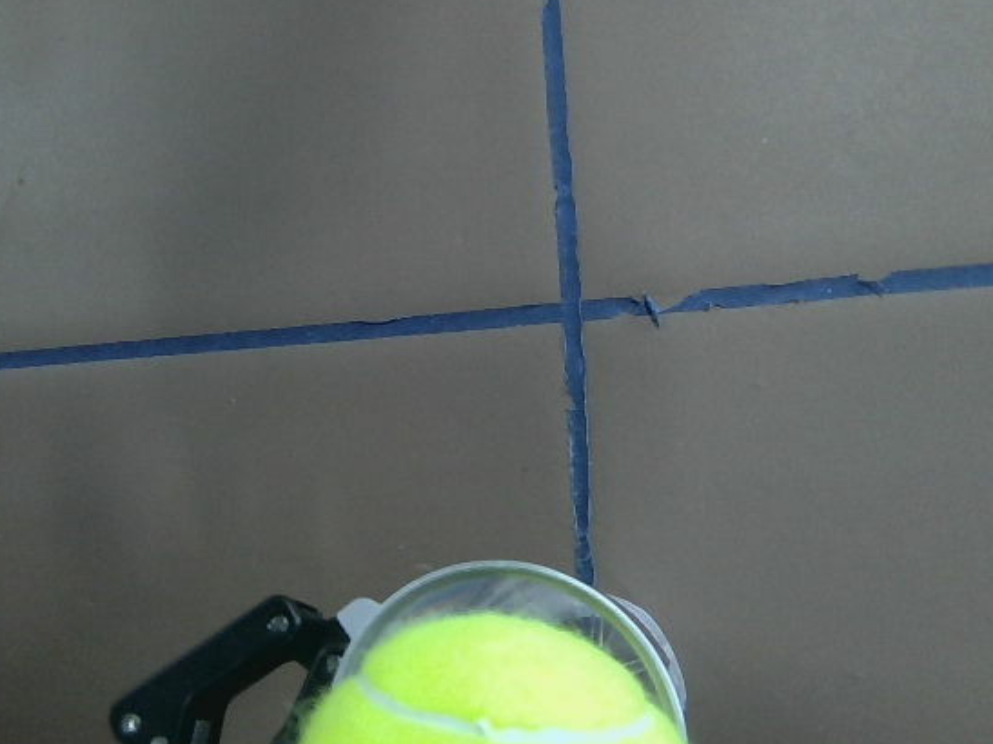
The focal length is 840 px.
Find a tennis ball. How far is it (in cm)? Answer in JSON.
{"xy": [481, 715], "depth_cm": 12.8}
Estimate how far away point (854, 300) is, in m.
0.370
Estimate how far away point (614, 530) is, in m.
0.380
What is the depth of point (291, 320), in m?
0.442
